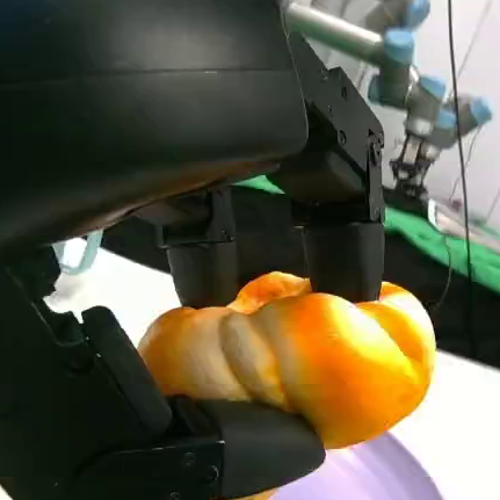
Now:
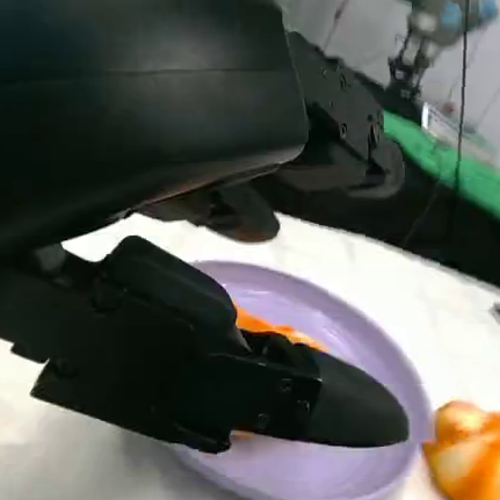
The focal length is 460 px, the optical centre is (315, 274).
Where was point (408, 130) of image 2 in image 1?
[414, 222]
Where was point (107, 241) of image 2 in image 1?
hidden
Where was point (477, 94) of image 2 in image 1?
[482, 191]
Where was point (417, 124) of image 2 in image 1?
[423, 218]
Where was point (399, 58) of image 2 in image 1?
[400, 159]
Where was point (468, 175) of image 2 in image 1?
[479, 260]
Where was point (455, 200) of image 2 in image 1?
[470, 288]
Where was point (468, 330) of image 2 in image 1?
[498, 426]
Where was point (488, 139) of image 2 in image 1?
[498, 232]
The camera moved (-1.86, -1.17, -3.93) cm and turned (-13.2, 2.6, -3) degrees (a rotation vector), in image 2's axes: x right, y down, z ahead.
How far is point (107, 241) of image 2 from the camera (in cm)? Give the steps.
In image 1: hidden, so can't triangulate
Estimated depth: about 35.2 cm
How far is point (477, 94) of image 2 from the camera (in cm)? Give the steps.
In image 1: (482, 191)
Lens distortion: small
Corrected for the turn = (482, 191) rotated by (13.2, -2.6, 3) degrees = (476, 86)
Parallax in y = 86 - 94 = -8 px, too small to triangulate
Estimated depth: about 193.1 cm
